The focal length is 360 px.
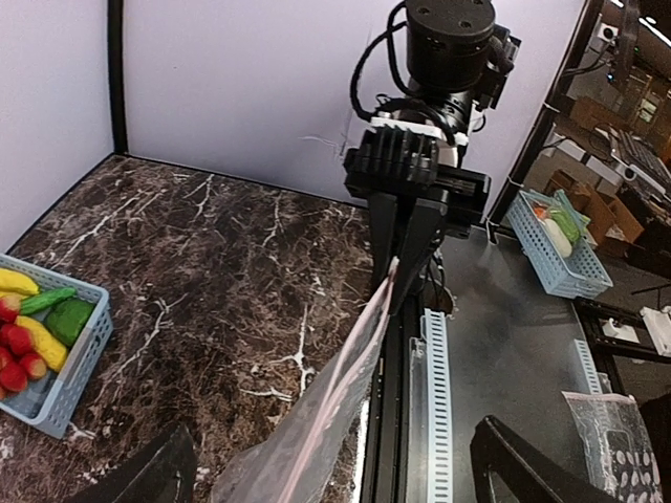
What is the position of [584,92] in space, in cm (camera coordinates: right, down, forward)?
(55.6, -34.5, 58.2)

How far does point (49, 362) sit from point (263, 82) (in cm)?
67.6

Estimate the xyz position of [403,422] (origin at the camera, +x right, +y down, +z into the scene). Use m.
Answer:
(0.107, 0.237, 0.457)

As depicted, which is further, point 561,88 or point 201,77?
point 201,77

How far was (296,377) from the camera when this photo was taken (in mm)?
485

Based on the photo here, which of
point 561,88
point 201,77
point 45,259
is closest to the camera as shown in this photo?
point 45,259

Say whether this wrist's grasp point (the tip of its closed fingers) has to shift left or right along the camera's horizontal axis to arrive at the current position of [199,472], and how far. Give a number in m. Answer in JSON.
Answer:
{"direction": "left", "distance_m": 0.154}

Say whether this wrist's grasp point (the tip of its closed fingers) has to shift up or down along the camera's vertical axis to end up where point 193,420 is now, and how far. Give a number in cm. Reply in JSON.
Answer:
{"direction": "down", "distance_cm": 16.0}

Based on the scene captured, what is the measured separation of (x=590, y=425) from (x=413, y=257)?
1.863ft

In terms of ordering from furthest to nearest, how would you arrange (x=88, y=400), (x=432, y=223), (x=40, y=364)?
(x=88, y=400), (x=40, y=364), (x=432, y=223)

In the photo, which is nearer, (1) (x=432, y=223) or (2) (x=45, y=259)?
(1) (x=432, y=223)

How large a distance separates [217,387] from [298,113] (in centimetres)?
59.4

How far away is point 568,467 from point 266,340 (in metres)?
0.54

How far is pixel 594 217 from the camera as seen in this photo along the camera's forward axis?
266.6 centimetres

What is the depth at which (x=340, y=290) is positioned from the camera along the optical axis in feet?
2.05

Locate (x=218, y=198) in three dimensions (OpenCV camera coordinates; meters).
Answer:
(-0.232, -0.117, 0.745)

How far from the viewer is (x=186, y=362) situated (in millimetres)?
463

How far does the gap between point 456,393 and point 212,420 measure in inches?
14.20

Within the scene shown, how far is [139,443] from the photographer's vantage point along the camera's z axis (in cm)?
36.2

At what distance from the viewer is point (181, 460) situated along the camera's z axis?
0.278ft

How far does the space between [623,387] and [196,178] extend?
42.52 inches

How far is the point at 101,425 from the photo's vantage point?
0.36m

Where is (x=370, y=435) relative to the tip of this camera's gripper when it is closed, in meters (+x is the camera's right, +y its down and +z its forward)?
(0.057, 0.190, 0.346)

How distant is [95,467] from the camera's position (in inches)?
12.63

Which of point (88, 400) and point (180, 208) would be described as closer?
point (88, 400)

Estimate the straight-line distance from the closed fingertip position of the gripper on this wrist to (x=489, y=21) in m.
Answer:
0.23

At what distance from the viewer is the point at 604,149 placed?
0.61m
